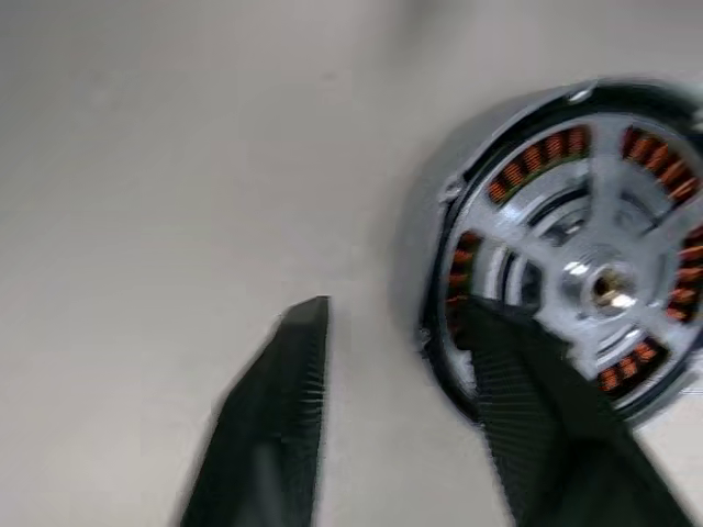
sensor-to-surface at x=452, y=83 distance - 4.7 inches.
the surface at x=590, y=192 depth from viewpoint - 4.3 inches.
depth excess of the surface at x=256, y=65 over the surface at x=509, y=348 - 1.5 inches.
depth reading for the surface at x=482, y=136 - 4.6 inches.
